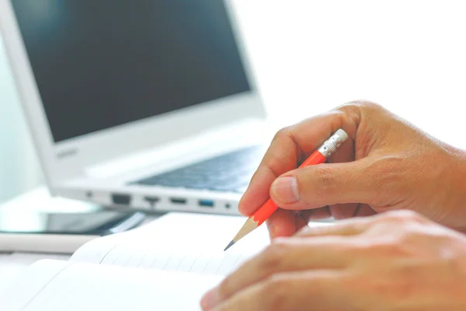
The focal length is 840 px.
Q: What's the overall length of the orange pencil at (270, 204), in mm? A rough figure will do.
A: Approximately 93 mm.
Q: depth of the orange pencil at (270, 204)
Measure in mm. A rough figure will do.
A: Roughly 455 mm from the viewpoint.
